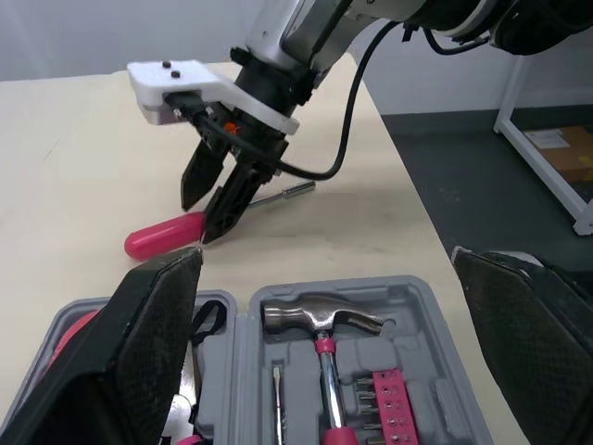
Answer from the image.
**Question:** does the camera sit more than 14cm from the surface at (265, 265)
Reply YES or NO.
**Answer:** YES.

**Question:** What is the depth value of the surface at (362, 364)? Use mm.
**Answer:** 203mm.

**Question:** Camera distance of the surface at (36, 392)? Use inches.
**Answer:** 2.1in.

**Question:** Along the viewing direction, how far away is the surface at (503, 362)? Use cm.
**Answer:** 7.8cm.

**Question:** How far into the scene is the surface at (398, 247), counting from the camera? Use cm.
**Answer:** 28.6cm.

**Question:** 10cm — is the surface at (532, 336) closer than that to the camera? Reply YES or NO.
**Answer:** YES.

